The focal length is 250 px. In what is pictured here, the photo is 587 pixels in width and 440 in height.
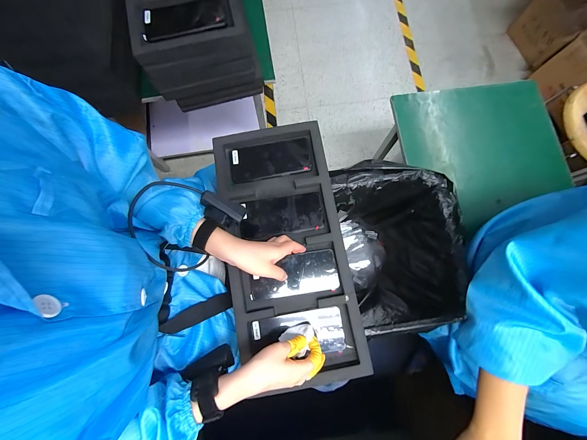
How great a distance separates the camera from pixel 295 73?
1270mm

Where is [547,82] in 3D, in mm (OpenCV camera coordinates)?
(1108, -600, 1087)

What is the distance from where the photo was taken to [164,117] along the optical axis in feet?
3.408

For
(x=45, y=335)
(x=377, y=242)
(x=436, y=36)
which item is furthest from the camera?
(x=436, y=36)

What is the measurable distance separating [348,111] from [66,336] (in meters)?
1.243

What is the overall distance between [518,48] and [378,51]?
26.01 inches

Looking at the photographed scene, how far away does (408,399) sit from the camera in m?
0.934

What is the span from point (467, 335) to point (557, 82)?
1353 millimetres

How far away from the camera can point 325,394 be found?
1071 millimetres

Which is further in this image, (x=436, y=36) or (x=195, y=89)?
(x=436, y=36)

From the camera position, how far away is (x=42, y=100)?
0.771 ft

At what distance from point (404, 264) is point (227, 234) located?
51.8cm

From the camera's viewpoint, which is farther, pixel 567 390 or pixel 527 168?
pixel 527 168

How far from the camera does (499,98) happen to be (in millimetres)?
638

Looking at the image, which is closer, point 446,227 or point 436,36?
point 446,227

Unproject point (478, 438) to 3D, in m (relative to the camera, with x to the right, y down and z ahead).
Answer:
(0.242, 0.286, 0.327)

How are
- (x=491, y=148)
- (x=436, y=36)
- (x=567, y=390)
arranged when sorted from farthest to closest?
(x=436, y=36) > (x=491, y=148) > (x=567, y=390)

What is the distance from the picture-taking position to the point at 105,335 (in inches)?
9.34

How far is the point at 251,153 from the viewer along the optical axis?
0.518 m

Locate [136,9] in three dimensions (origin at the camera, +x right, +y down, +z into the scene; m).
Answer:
(-0.321, -0.430, 0.513)

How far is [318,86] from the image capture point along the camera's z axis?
48.57 inches

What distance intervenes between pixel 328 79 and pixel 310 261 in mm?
1117

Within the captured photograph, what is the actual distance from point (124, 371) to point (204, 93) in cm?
58.1
